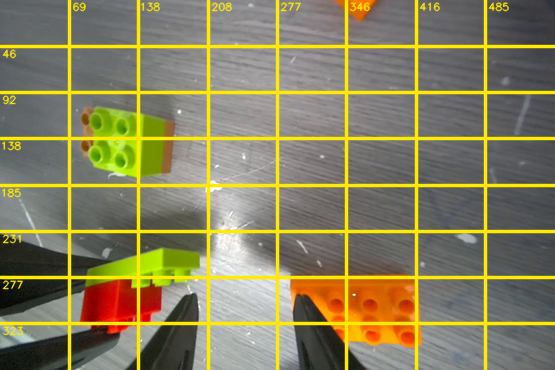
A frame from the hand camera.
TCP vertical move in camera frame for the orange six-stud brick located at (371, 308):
down
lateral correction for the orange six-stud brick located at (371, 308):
right
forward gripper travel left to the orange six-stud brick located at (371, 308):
0.3 inches
